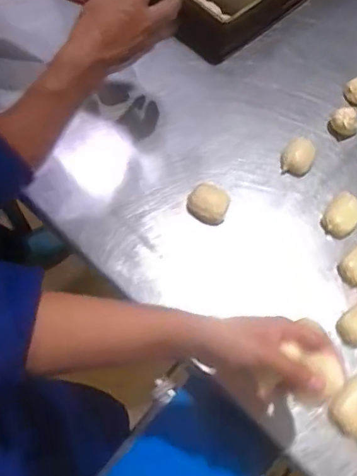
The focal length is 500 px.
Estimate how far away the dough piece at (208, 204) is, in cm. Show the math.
Edges: (186, 203), (229, 203)
Physical size ≈ 6.0 cm
Size in pixels = 229 - 186 = 43 px
Depth = focal length × physical size / size in pixels = 500 × 6.0 / 43 = 69.8 cm
